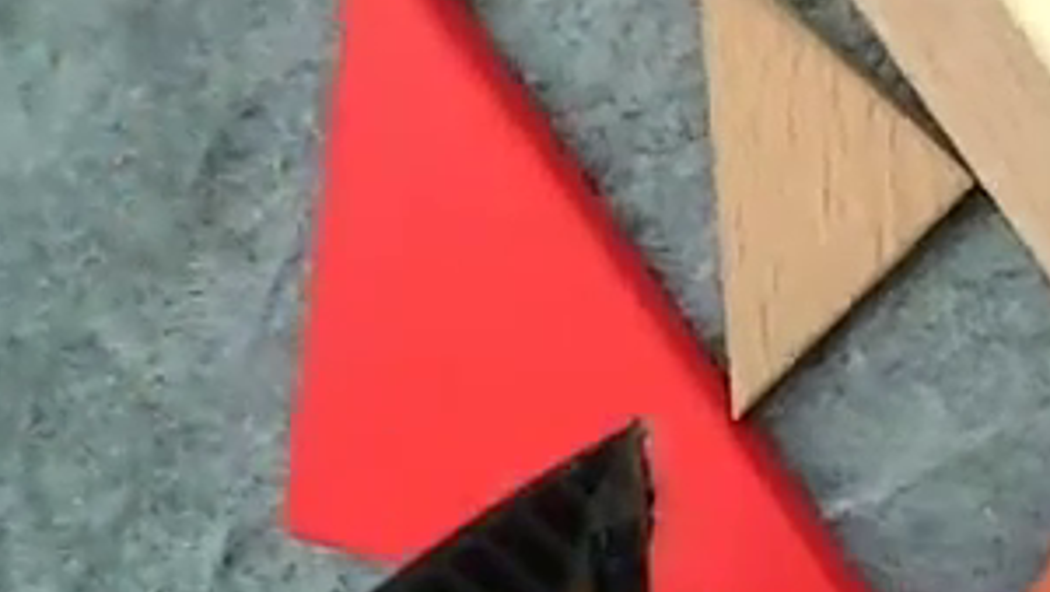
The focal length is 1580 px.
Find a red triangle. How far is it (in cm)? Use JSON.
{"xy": [477, 299], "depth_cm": 15.7}
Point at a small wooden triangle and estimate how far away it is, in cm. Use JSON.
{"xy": [810, 155], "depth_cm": 14.9}
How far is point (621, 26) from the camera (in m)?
0.155
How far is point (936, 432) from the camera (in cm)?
16.6
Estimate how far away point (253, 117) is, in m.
0.160
